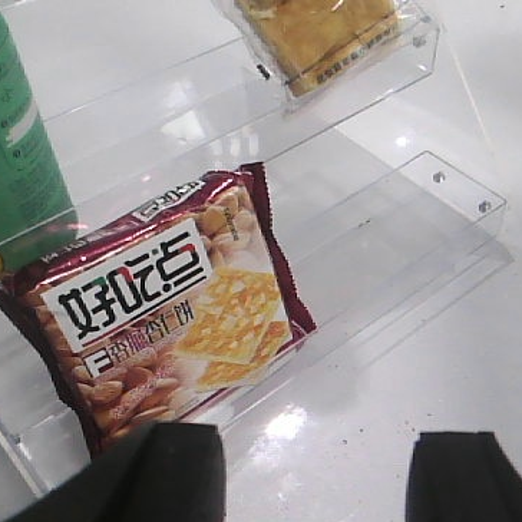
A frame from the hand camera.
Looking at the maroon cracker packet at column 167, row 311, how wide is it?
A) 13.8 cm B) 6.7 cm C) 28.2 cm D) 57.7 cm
A)

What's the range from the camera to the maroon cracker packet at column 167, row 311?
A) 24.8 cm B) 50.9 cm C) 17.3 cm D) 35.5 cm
D)

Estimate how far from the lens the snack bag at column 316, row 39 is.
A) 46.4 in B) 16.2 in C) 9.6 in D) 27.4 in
B)

